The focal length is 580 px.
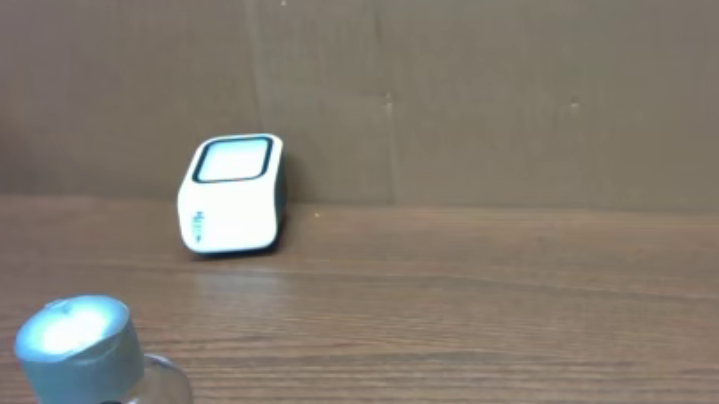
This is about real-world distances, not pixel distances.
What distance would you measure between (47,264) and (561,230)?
0.508 meters

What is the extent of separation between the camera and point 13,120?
776mm

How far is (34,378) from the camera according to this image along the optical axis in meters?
0.179

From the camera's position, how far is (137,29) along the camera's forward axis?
67.6 centimetres

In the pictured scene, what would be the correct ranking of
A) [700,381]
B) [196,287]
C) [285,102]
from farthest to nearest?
[285,102], [196,287], [700,381]

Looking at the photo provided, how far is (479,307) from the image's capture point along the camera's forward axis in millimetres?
448

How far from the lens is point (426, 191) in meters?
0.642

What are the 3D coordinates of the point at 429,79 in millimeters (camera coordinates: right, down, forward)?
(74, -126, 595)

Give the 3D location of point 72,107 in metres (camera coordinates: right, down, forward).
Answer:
(-0.338, -0.112, 0.742)

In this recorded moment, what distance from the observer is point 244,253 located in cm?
58.3

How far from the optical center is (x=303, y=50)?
62.5 centimetres

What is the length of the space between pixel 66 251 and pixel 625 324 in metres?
0.543

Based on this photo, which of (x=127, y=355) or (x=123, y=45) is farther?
(x=123, y=45)

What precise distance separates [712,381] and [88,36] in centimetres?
70.5

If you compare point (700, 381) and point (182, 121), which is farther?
point (182, 121)

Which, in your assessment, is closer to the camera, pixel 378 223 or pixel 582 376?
pixel 582 376

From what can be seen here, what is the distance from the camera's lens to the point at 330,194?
2.233 ft

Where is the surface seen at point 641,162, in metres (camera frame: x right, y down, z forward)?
(0.288, -0.041, 0.558)

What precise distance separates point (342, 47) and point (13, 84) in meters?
0.420

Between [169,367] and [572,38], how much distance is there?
0.475 meters

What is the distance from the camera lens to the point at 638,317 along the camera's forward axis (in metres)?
0.410

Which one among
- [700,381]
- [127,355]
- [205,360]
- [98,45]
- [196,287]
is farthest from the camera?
[98,45]

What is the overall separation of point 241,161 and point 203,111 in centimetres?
12.4
